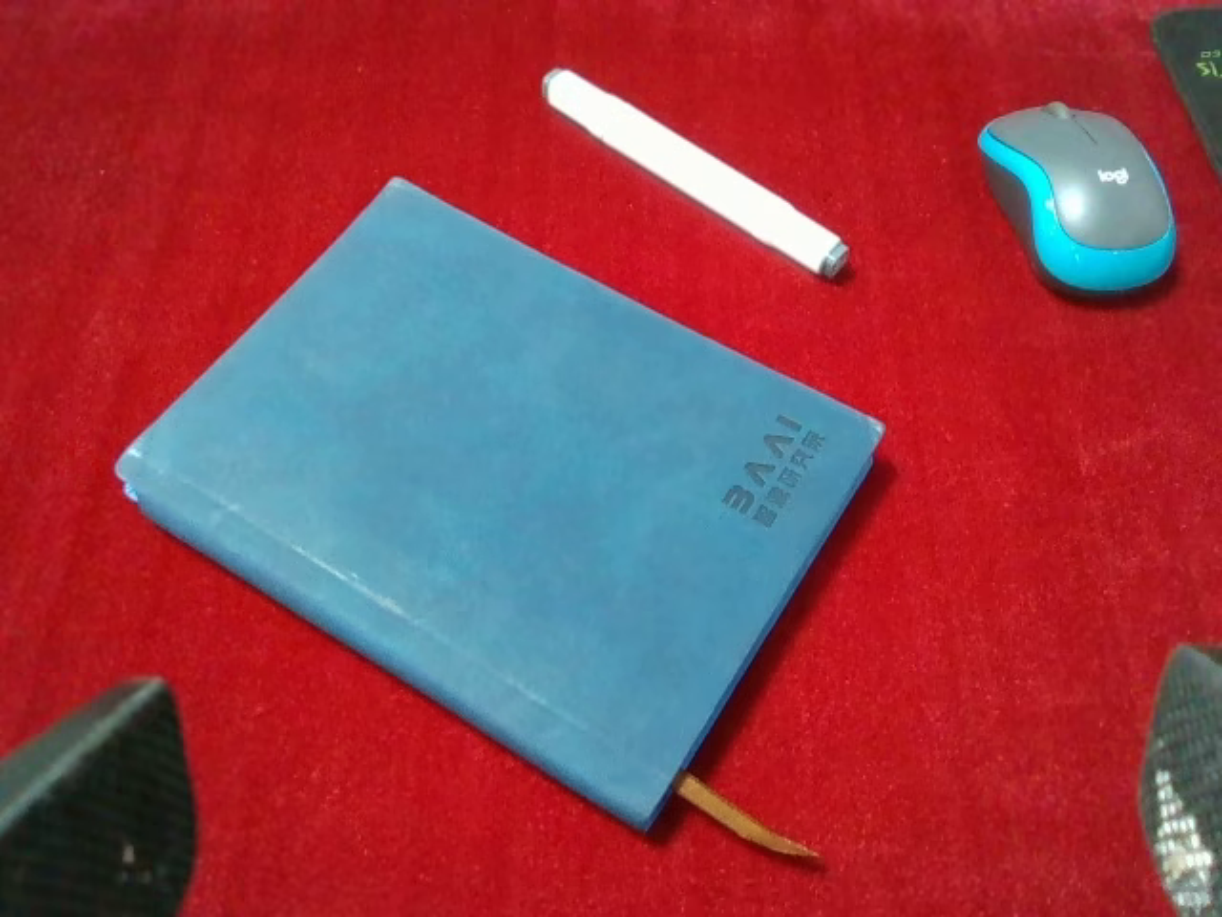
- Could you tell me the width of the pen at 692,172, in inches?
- ~0.7 in
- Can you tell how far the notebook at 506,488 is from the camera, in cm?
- ~38.2 cm
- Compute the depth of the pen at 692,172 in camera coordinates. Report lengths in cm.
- ~46.8 cm
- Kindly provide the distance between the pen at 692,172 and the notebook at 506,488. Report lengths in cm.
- ~16.5 cm
